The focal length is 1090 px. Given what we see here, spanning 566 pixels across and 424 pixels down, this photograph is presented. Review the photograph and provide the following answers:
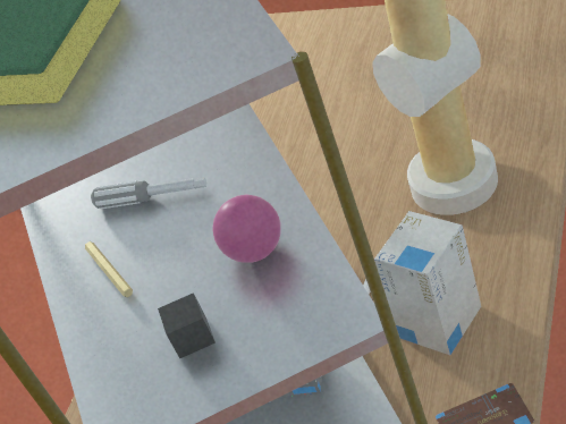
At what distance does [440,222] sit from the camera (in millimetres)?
1099

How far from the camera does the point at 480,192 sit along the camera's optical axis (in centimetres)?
126.8

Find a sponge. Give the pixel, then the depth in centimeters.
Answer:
(33, 36), 70.0 centimeters

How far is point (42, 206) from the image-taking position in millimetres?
1057

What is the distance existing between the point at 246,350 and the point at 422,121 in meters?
0.462

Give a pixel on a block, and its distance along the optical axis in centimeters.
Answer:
(186, 325), 84.8 centimeters

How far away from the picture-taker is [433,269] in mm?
1062

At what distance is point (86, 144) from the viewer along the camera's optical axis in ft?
2.143

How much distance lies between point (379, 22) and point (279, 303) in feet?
2.715

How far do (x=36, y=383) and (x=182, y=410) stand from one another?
0.134 meters

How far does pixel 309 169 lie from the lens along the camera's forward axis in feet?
4.655

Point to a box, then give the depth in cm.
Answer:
(429, 281), 106.1 cm

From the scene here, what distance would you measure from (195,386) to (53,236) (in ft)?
0.838

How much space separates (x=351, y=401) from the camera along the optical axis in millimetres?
1114

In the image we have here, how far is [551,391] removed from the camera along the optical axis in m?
1.898

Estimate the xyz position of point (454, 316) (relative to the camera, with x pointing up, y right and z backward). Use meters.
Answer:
(-0.109, 0.178, -1.125)

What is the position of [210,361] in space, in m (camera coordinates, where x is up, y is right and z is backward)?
(-0.117, -0.057, -0.856)
